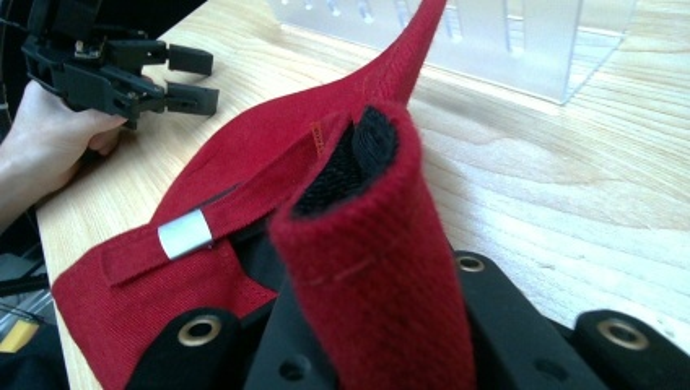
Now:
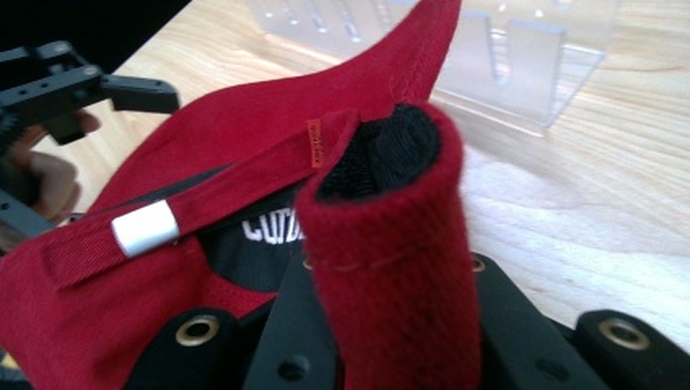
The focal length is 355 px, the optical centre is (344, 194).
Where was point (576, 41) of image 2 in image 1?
[595, 25]
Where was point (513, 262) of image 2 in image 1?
[523, 236]
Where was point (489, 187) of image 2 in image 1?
[500, 163]
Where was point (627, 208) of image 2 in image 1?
[647, 184]
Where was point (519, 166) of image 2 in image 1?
[532, 143]
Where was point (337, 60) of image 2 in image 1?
[349, 46]
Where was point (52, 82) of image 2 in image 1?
moved
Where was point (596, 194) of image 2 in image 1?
[614, 169]
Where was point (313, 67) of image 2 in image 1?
[323, 52]
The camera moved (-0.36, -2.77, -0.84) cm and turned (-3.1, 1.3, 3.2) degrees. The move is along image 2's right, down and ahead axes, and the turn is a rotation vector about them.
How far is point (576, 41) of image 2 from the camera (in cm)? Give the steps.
In image 1: (595, 25)
Lens distortion: small
With the camera's turn undone = (595, 25) rotated by (3.1, -1.3, -3.2) degrees = (580, -10)
Parallax in y = -10 - 41 = -51 px
Pixels from centre = -10 - 194 = -204 px
Depth = (focal length · move down - pixels from centre · move ahead) / parallax = (355 · (-2.77) - (-204) · (-0.84)) / (-51) = (-983.35 - 171.36) / (-51) = -1154.71 / (-51) = 22.6 cm
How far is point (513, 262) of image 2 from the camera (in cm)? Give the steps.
In image 1: (523, 236)
Lens distortion: small
With the camera's turn undone = (523, 236) rotated by (3.1, -1.3, -3.2) degrees = (514, 207)
Parallax in y = 207 - 262 = -55 px
Pixels from centre = 207 - 194 = 13 px
Depth = (focal length · move down - pixels from centre · move ahead) / parallax = (355 · (-2.77) - 13 · (-0.84)) / (-55) = (-983.35 - (-10.92)) / (-55) = -972.43 / (-55) = 17.7 cm
